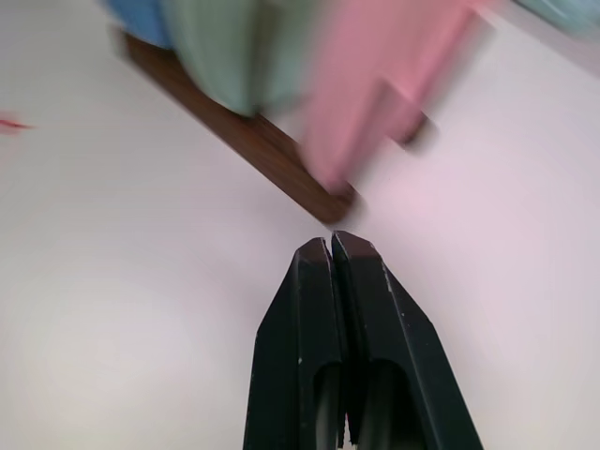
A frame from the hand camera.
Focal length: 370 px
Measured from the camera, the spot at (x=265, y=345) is 63 mm away.
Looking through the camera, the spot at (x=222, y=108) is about 241 mm away.
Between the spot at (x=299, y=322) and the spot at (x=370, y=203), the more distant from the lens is the spot at (x=370, y=203).
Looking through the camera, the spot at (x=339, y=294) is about 76 mm away.
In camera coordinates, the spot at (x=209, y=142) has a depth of 255 mm.
